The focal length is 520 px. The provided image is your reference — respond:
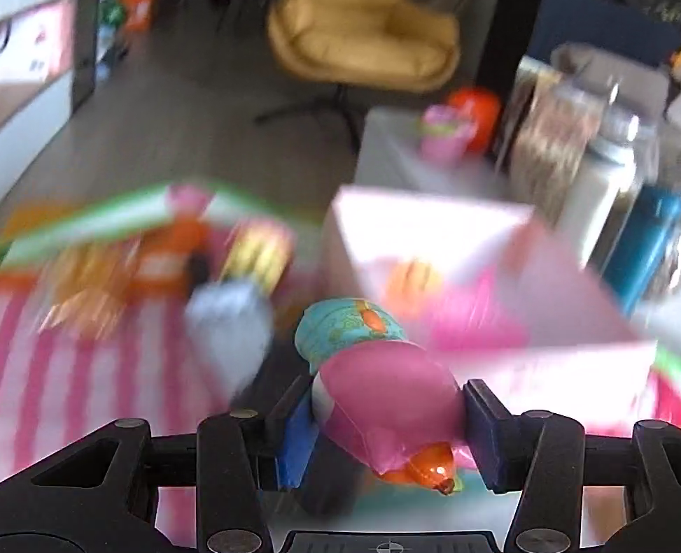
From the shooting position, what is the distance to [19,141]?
4.826ft

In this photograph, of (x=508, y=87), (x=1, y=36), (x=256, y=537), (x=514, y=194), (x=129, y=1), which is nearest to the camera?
(x=256, y=537)

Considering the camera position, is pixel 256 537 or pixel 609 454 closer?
pixel 256 537

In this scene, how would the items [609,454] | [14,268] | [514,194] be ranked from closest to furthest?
1. [609,454]
2. [14,268]
3. [514,194]

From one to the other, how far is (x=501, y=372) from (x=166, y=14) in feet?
15.435

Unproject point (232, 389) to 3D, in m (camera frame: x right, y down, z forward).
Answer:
(-0.067, 0.070, 0.316)

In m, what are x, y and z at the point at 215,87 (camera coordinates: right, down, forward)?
(-0.680, -0.997, 2.607)

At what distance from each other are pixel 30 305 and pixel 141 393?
0.411ft

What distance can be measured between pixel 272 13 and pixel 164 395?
6.124 ft

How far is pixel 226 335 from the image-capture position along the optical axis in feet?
1.114

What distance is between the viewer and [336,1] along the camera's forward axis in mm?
2122

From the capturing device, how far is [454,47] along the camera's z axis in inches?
75.87

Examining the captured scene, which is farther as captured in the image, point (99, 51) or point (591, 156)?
point (99, 51)

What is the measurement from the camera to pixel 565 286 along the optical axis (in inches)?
16.50

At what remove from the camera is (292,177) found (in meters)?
1.865

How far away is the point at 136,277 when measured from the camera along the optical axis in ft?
1.321

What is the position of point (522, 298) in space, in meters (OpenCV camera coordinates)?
(0.166, 0.021, 0.462)

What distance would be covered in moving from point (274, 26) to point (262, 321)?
175.1 cm

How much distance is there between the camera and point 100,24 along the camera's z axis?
223.7 cm

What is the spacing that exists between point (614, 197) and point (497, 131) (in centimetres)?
49.3

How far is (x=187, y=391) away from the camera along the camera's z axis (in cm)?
32.1

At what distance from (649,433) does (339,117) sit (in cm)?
248.8

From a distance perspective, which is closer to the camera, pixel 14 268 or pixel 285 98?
pixel 14 268
